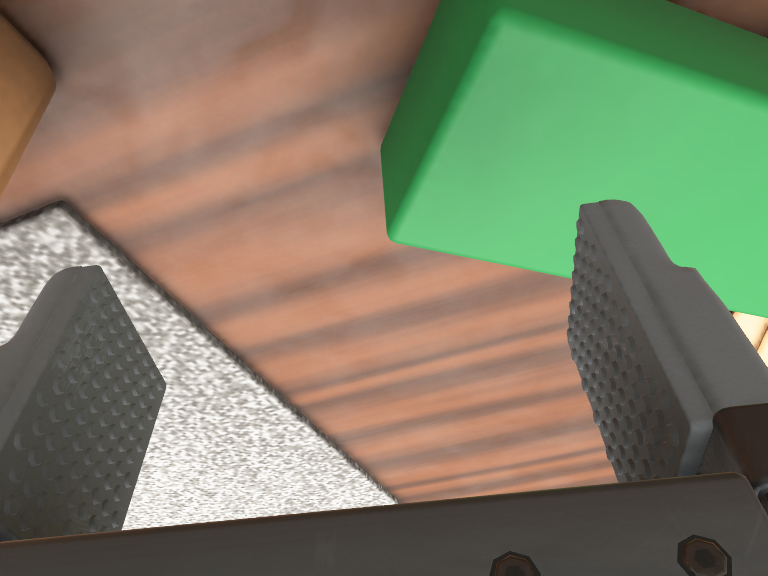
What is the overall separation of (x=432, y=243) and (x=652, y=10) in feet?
0.30

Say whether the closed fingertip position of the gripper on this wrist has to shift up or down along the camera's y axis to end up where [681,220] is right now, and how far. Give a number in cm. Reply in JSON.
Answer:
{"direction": "up", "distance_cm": 2.5}

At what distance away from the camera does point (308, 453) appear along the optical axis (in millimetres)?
410

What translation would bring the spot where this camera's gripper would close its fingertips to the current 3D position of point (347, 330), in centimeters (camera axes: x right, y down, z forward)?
(-1.1, 1.8, 18.2)

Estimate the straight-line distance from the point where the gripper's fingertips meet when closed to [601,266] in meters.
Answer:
0.05

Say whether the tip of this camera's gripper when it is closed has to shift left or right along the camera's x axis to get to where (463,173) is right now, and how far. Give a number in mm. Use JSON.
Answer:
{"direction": "right", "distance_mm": 30}

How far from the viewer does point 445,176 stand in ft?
0.57

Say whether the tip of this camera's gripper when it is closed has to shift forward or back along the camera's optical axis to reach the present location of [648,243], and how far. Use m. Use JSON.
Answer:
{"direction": "back", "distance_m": 0.028}

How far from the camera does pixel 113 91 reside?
20.2 cm

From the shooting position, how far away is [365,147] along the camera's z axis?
0.738 feet

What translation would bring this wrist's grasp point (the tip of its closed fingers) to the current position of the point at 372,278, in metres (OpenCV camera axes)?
(0.002, -0.008, 0.152)

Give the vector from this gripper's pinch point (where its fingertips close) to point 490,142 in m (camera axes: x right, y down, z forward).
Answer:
(0.036, -0.043, 0.033)

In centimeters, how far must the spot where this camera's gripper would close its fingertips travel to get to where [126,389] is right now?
5.0

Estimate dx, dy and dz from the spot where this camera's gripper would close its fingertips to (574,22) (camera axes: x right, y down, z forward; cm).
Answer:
(5.3, -6.7, 1.5)

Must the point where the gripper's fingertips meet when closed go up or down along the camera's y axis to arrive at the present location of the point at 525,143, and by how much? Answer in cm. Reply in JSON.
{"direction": "up", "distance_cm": 4.3}

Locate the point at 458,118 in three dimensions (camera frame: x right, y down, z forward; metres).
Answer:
(0.019, -0.044, 0.158)

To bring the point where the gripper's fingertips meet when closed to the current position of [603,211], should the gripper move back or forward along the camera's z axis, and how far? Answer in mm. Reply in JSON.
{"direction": "back", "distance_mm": 19}

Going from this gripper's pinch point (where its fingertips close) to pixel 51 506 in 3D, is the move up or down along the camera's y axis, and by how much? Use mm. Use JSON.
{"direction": "down", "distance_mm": 32}

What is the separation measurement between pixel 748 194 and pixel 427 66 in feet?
0.34

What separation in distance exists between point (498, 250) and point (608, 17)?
0.242ft
